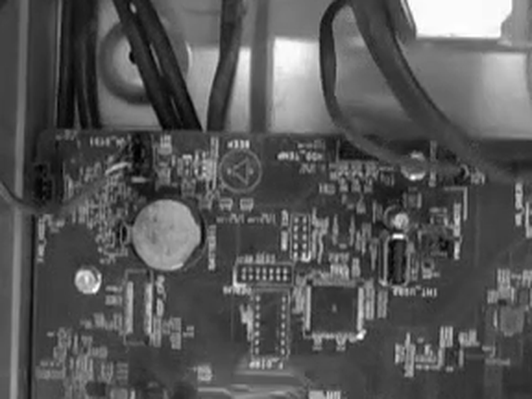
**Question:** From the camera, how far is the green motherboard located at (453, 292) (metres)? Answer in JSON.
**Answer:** {"value_m": 0.21}

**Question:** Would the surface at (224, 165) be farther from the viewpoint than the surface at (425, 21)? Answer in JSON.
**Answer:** {"value": true}

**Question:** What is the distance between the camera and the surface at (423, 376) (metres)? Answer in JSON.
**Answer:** {"value_m": 0.21}

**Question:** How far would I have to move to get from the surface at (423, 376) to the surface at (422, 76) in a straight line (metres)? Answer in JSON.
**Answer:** {"value_m": 0.09}

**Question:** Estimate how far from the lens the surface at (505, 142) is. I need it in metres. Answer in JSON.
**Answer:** {"value_m": 0.21}

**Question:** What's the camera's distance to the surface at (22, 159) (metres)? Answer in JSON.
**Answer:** {"value_m": 0.21}

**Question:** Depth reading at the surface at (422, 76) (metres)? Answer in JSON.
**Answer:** {"value_m": 0.22}

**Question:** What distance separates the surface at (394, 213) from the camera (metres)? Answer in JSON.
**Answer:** {"value_m": 0.20}

